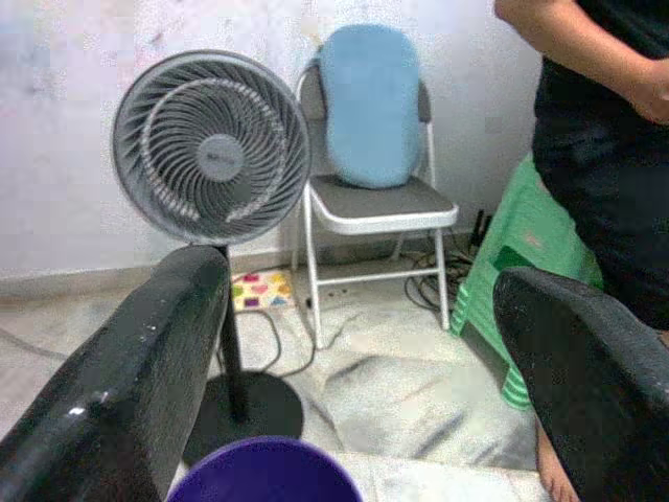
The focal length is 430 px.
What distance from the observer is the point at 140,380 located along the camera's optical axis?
0.057 metres

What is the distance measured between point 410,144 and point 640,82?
610 mm

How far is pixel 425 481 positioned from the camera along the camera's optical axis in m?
0.862

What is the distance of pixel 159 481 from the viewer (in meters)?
0.068

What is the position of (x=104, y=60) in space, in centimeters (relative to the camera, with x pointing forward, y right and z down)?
(101.1, -55.2, -45.7)

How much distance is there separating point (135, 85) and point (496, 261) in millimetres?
863

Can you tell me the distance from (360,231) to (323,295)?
14.89 inches

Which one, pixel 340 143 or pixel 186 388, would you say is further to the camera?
pixel 340 143

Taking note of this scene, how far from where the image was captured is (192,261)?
0.085 m

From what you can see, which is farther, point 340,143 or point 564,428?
point 340,143

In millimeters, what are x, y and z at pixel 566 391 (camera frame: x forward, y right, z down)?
(75, 41, 25)

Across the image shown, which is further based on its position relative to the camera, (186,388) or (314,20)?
(314,20)

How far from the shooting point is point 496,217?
3.392 ft

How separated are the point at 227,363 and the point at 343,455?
31.2 cm

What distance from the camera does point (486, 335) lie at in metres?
1.110

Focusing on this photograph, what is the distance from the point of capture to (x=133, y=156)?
54.6 centimetres

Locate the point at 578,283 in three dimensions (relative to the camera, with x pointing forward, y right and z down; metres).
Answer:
(0.085, 0.049, 0.006)

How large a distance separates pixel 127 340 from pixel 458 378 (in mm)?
1125

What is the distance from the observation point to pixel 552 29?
678 mm

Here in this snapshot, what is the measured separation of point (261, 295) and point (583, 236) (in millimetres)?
882

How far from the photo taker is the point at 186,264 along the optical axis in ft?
0.275
